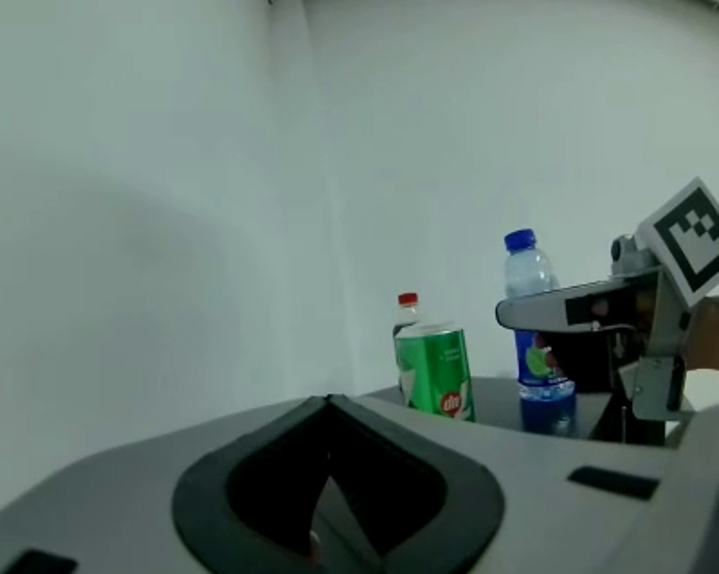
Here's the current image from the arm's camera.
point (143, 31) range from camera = 22.6 centimeters
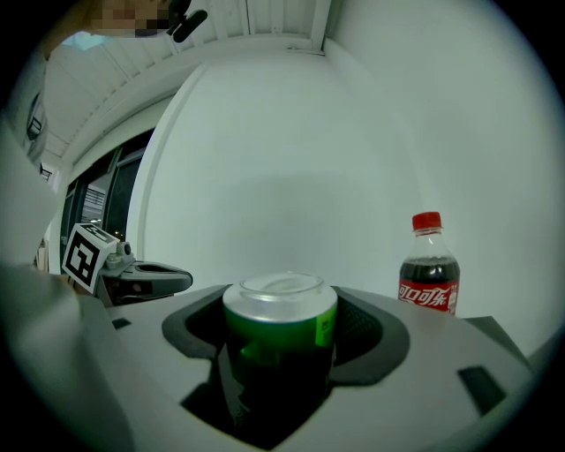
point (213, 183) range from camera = 40.6 centimeters
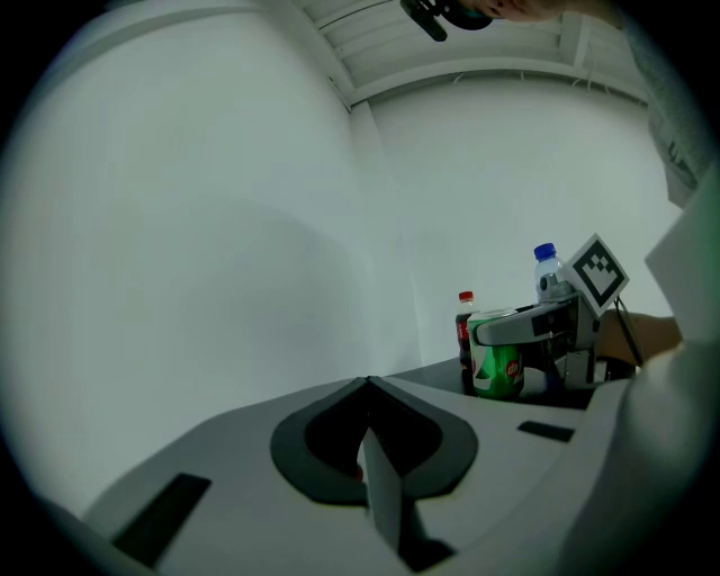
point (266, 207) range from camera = 26.9 centimeters
